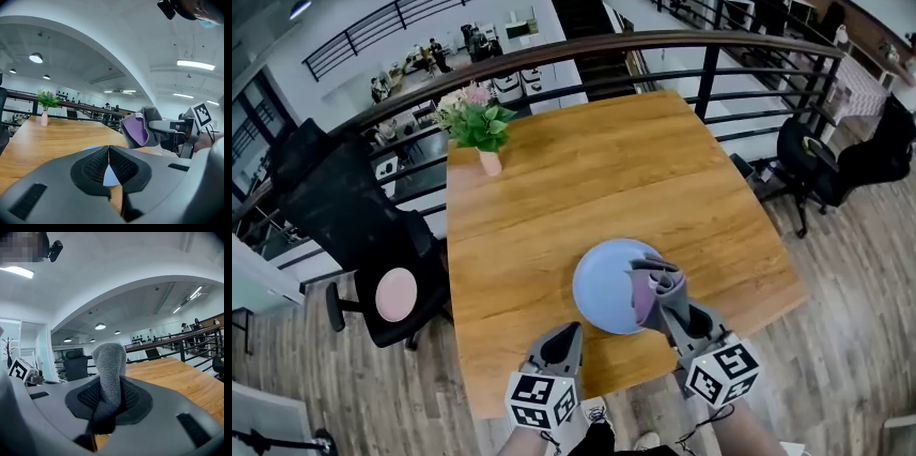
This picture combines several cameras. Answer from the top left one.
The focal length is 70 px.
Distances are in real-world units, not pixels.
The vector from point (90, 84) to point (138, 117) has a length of 5.76 meters.
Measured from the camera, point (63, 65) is 3.23 meters away.
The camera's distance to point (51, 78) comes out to 3.29 meters.
